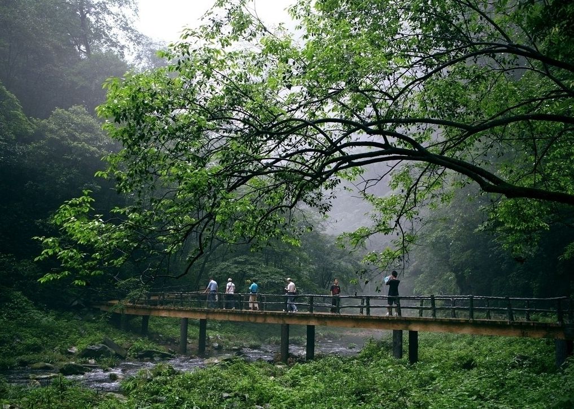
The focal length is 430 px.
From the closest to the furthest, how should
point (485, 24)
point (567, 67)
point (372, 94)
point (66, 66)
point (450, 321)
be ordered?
point (567, 67) < point (372, 94) < point (485, 24) < point (450, 321) < point (66, 66)

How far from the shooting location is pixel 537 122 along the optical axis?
988 cm

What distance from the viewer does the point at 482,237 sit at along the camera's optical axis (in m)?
33.0

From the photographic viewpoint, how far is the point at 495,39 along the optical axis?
363 inches

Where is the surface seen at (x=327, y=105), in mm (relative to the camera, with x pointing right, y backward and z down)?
(808, -8641, -1957)

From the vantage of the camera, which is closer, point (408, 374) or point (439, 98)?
point (439, 98)

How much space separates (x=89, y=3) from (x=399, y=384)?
2026 inches

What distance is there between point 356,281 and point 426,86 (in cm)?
482

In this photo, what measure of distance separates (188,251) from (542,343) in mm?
27064

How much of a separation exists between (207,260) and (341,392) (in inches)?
1065

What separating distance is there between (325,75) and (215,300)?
64.1 ft

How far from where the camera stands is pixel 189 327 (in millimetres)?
32062

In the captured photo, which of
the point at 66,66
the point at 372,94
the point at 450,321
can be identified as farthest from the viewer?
the point at 66,66

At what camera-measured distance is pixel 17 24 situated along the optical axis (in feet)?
122

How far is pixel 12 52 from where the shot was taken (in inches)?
1527

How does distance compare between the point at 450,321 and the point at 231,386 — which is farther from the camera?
the point at 450,321

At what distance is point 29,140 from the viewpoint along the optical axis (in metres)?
33.3

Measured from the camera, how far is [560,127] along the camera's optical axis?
10133 mm

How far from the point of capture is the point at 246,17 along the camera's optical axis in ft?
28.5

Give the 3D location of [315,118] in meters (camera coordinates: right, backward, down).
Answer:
(0.58, -8.83, -1.75)

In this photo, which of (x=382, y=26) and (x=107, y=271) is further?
(x=107, y=271)

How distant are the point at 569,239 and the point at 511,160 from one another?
5594 millimetres

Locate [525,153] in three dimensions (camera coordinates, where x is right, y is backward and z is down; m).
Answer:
(7.44, -13.55, -1.59)
